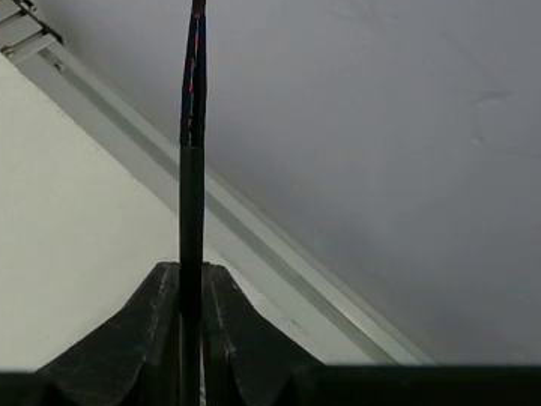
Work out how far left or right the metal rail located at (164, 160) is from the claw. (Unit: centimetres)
Left by 1.8 cm
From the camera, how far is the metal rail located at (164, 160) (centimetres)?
40.1 cm
